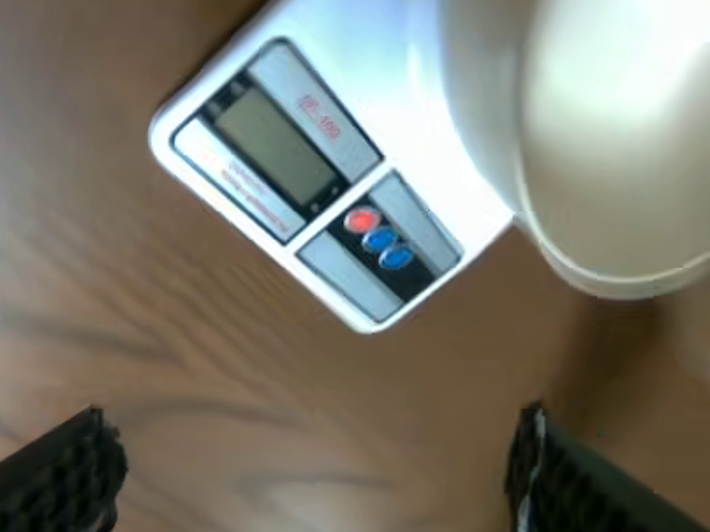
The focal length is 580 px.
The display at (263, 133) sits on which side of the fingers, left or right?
left
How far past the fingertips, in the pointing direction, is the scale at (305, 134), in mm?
140 mm
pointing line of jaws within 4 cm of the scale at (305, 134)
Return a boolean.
true
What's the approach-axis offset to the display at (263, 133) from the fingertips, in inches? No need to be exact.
5 in
